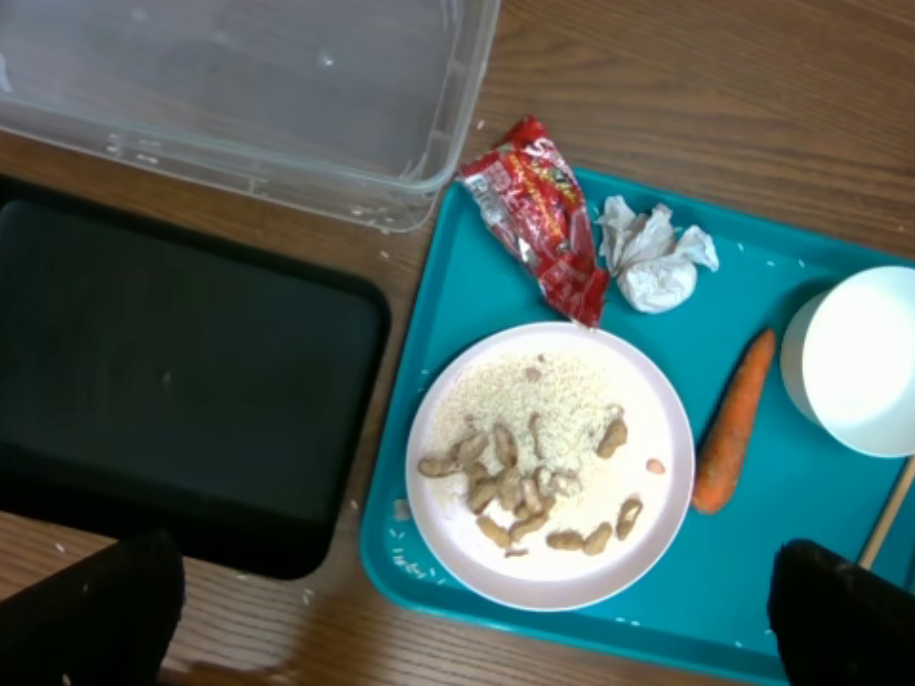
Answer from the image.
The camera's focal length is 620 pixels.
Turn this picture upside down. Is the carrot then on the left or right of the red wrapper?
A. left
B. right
A
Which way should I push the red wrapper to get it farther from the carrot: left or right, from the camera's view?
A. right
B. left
B
